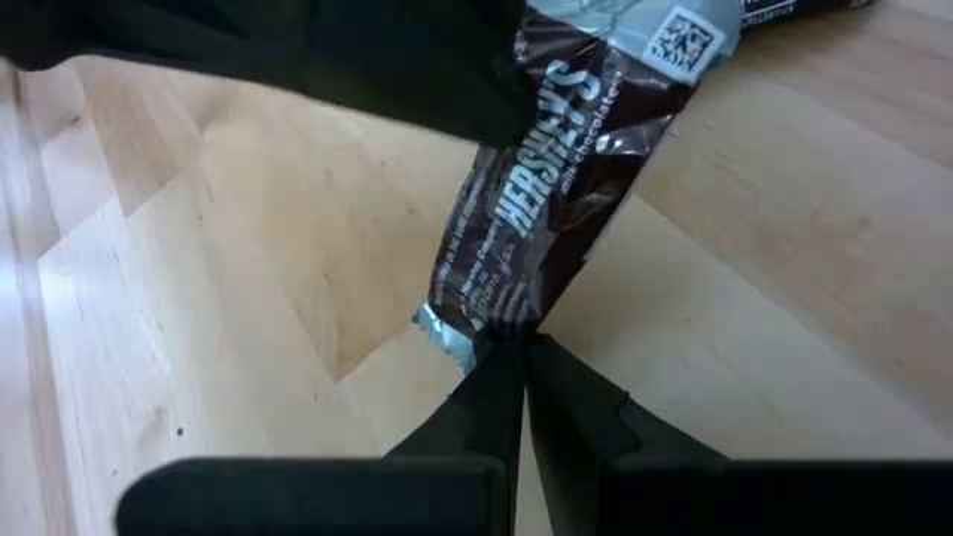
Tell me the end-effector-frame translation to the bar at (551, 177). (Unit: cm)
=> right by 0.3 centimeters; up by 4.2 centimeters; back by 0.9 centimeters
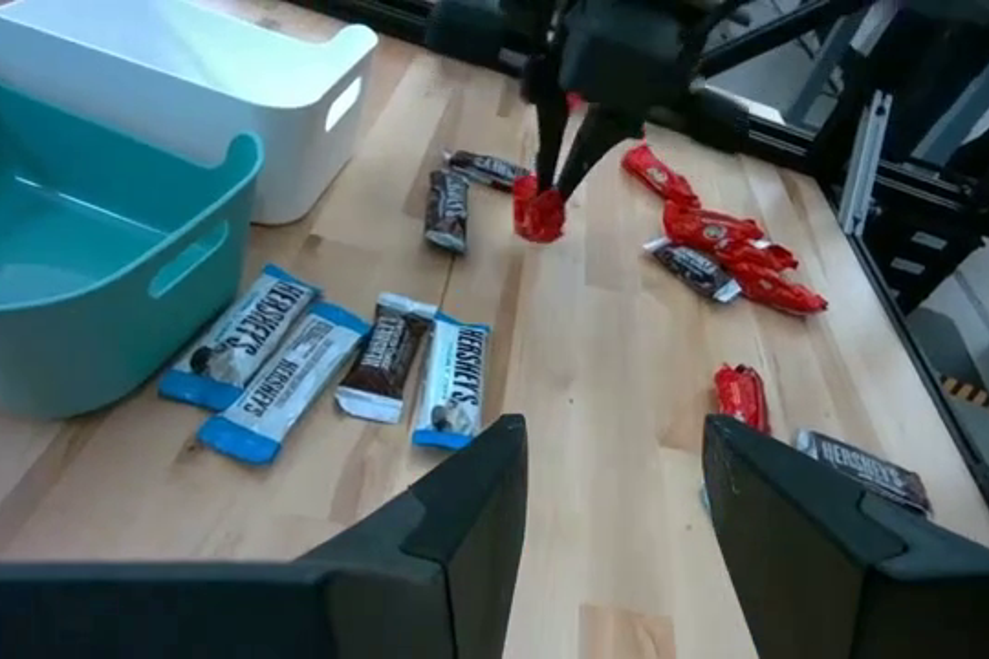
Tell me the end-effector-frame translation to the wrapper at (537, 213). (Unit: cm)
=> left by 2.7 centimeters; up by 0.1 centimeters; forward by 27.5 centimeters
